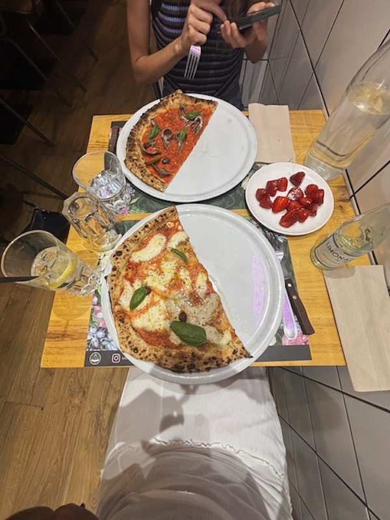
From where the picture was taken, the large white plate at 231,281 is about 0.700 m away.
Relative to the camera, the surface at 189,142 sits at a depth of 0.854 m.
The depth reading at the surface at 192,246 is 0.737 m.
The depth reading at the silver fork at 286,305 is 0.681 m.
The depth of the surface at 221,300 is 0.693 m.
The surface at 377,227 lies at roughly 0.616 m from the camera.
